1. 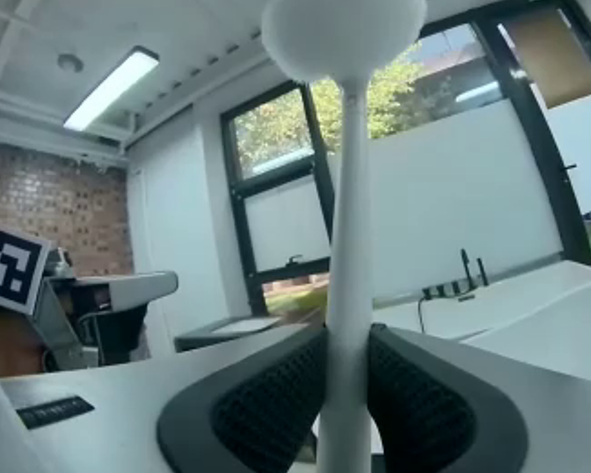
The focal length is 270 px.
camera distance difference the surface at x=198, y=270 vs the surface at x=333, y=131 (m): 0.43
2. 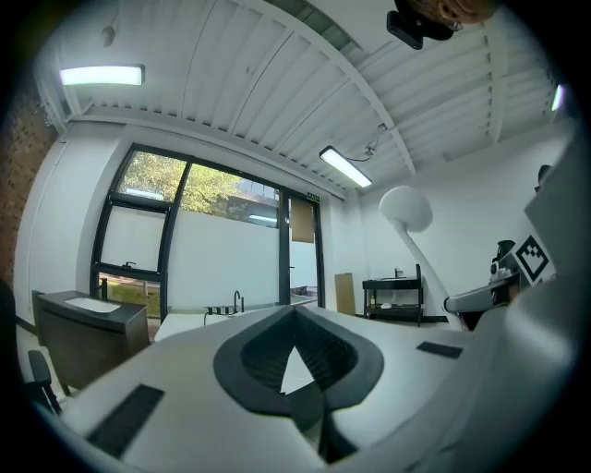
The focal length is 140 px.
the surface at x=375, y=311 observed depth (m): 2.70
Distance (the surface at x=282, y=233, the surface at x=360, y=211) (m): 2.71
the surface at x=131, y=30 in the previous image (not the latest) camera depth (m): 2.04
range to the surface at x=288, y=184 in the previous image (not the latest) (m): 2.97
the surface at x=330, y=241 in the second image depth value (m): 3.63
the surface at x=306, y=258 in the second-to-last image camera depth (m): 2.90
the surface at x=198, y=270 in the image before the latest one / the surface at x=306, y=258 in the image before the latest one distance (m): 1.22
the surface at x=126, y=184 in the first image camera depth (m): 3.92
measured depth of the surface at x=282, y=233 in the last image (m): 3.06
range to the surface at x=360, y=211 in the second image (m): 4.22
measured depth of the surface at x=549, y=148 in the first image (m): 1.75
